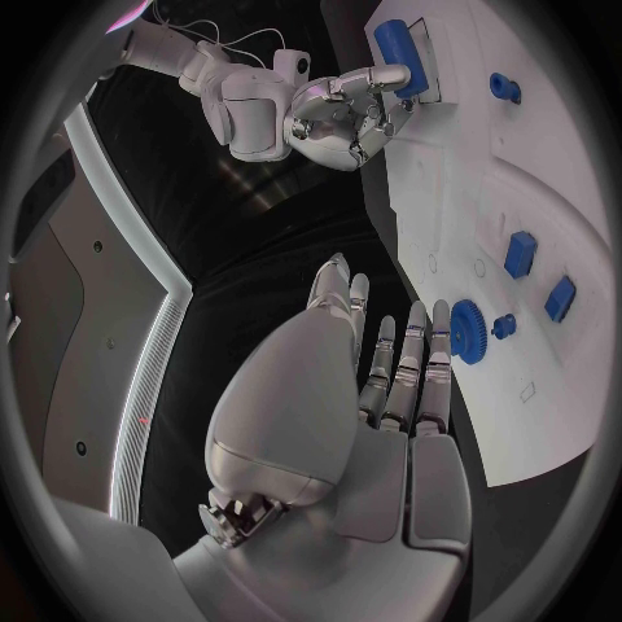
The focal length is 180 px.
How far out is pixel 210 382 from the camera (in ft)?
2.737

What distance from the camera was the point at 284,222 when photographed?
3.626ft

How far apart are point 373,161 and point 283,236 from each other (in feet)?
3.102

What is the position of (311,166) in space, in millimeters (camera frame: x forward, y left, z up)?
(855, 5, 665)

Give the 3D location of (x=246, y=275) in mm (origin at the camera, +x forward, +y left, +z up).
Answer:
(1138, 447, 214)

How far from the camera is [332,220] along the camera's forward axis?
1.134 m

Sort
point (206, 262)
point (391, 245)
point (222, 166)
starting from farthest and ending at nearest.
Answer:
point (206, 262)
point (222, 166)
point (391, 245)

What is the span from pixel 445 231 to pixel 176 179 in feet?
3.972

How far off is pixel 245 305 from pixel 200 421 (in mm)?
590

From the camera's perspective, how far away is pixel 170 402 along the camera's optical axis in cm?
83.9

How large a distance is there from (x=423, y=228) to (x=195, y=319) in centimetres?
136.0

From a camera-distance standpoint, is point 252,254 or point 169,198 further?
point 252,254

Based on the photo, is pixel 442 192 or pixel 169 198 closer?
pixel 442 192

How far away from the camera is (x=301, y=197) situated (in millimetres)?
993

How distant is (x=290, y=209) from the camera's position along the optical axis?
1.040 m

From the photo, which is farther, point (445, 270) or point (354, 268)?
point (354, 268)

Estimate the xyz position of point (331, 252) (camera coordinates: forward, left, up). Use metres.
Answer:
(0.997, -0.108, 0.292)

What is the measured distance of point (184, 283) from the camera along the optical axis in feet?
3.884

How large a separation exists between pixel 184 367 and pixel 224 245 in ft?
2.366

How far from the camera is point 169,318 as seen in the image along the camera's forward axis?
1046 mm

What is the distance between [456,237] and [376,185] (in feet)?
0.879

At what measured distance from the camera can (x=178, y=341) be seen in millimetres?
1065

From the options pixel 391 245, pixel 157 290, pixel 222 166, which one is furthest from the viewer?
pixel 157 290
